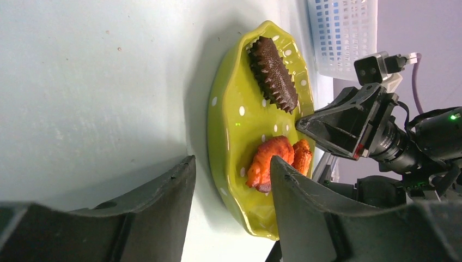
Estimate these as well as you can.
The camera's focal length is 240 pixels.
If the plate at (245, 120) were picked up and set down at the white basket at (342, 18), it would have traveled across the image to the right.
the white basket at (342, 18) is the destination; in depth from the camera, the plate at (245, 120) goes farther
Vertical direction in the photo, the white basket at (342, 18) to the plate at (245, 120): down.
